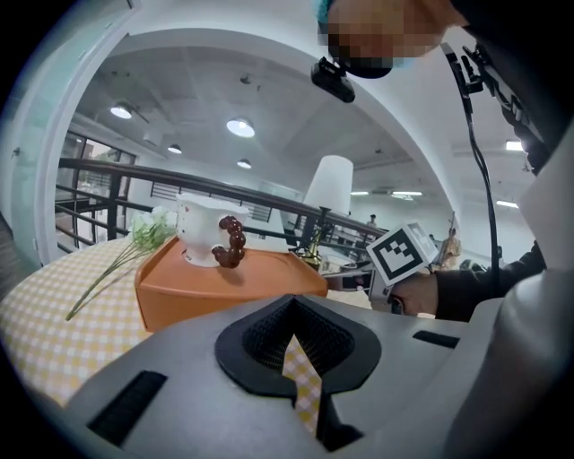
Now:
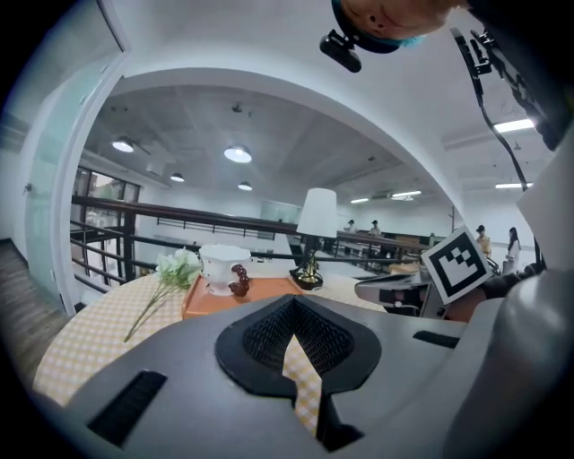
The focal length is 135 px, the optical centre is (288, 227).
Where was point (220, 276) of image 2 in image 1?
[200, 233]
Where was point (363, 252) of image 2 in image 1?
[356, 244]
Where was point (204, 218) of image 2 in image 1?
[200, 184]
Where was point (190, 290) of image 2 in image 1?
[156, 253]
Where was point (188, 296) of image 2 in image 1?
[150, 260]
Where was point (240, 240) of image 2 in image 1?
hidden
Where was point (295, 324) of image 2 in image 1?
on the gripper
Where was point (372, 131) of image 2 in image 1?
[387, 120]
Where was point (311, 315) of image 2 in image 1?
on the gripper
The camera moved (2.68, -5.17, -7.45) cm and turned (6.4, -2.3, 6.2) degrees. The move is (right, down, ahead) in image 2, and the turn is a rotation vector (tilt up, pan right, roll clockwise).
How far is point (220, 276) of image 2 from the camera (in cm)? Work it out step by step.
Match in image 1: (200, 233)
Lens distortion: too large to triangulate
Depth by eye ≈ 21.1 cm
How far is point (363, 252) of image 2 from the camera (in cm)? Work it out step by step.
Match in image 1: (356, 244)
Lens distortion: too large to triangulate
Depth by eye ≈ 350.2 cm
